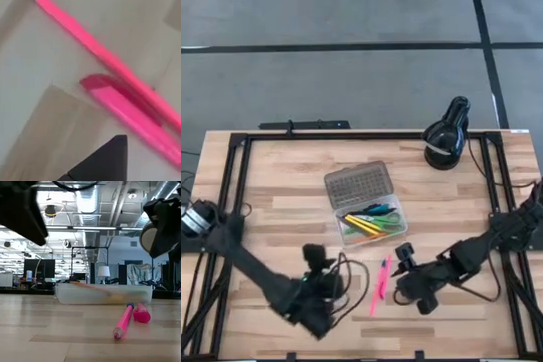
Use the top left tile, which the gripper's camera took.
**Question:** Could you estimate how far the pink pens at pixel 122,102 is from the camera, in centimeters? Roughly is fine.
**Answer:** 18 cm

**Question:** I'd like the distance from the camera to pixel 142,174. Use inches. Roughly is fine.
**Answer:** 7 in

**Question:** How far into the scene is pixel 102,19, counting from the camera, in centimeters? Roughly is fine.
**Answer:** 20 cm

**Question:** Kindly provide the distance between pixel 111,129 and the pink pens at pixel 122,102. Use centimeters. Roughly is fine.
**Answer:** 2 cm

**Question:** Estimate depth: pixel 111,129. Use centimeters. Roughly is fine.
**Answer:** 18 cm

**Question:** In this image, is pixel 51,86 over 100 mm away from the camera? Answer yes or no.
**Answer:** yes

